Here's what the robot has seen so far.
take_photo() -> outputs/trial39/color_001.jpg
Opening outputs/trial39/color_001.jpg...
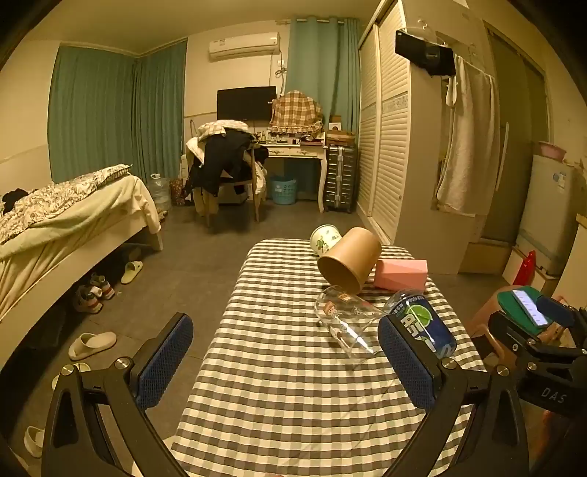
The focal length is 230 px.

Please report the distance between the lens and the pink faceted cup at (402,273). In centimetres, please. 35
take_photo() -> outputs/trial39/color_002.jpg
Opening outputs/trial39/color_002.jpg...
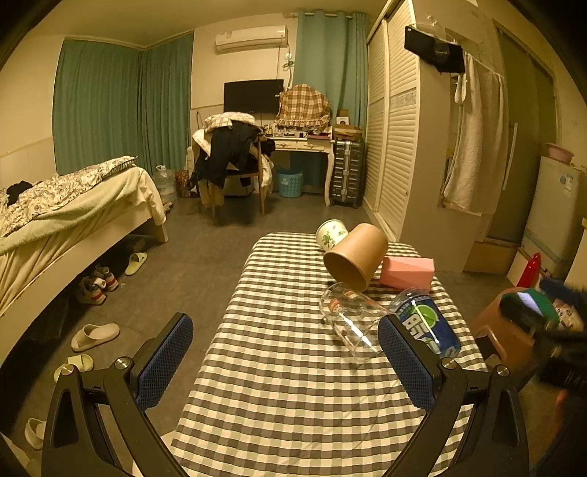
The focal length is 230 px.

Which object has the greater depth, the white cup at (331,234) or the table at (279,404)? white cup
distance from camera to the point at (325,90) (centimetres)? 210
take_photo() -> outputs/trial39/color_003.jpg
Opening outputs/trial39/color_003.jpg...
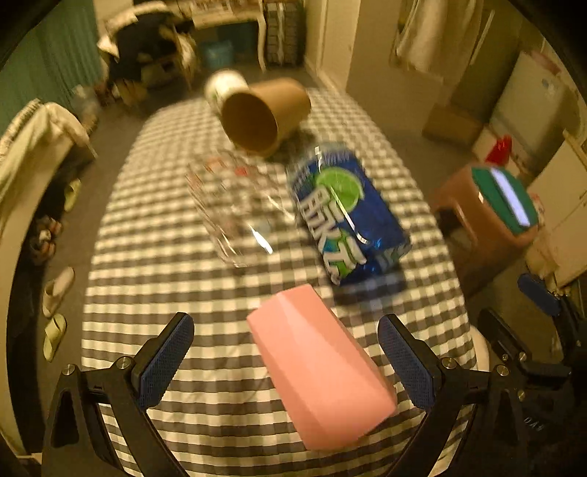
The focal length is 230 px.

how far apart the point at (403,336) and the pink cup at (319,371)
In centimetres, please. 5
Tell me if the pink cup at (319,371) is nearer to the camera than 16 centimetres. yep
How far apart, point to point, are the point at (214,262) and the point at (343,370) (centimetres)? 14
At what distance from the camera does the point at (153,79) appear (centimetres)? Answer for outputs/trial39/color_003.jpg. 141
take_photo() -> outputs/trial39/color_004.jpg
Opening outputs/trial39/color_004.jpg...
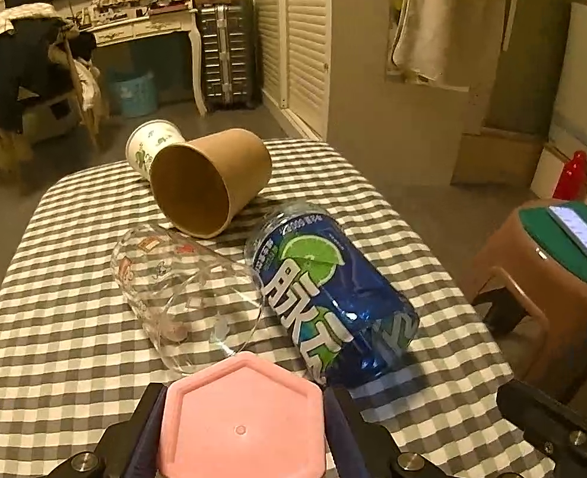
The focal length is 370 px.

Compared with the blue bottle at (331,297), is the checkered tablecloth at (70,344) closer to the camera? nope
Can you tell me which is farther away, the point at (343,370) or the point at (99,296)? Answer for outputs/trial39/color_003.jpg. point at (99,296)
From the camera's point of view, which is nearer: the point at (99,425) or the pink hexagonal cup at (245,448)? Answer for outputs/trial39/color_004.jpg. pink hexagonal cup at (245,448)
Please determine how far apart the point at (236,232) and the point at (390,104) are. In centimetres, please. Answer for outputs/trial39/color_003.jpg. 131
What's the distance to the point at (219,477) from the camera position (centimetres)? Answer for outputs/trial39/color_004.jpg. 8
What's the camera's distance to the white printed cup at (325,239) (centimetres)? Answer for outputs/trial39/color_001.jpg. 45
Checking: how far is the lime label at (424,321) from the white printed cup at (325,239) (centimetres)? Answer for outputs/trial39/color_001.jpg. 26
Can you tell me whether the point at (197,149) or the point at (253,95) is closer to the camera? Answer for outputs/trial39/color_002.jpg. point at (197,149)
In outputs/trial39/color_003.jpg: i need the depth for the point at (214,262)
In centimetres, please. 19
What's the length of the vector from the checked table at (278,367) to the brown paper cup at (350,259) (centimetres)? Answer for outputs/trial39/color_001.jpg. 19
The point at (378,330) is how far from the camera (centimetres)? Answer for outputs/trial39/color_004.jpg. 17
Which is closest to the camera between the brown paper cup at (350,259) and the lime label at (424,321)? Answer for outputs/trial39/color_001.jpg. lime label
